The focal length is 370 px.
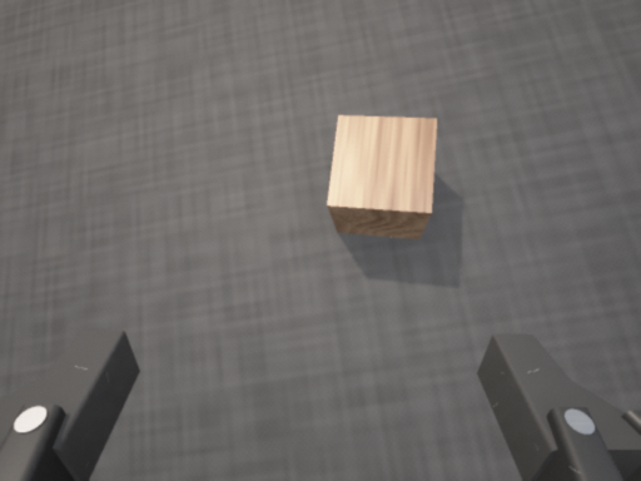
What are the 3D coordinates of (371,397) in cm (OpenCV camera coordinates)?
(2.3, 7.0, 16.7)

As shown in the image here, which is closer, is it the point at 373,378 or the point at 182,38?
the point at 373,378

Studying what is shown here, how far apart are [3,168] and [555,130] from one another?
313 mm

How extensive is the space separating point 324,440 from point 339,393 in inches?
0.81

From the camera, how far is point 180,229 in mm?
201

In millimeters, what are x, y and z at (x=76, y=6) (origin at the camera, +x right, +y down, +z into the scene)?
(-165, -158, 253)

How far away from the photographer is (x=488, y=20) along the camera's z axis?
0.675 ft

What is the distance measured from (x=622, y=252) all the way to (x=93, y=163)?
10.95 inches

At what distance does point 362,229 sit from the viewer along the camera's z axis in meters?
0.178

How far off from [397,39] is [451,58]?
0.032m

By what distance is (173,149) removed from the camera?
0.214 meters

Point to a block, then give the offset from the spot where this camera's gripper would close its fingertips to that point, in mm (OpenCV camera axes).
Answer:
[382,175], offset (27, -52, 61)

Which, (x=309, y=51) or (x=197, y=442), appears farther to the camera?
(x=309, y=51)

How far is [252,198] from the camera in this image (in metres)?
0.200

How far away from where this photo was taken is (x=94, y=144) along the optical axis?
223 millimetres

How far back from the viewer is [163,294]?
0.634ft

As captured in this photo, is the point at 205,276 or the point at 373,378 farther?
the point at 205,276

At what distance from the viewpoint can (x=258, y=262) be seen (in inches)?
7.49
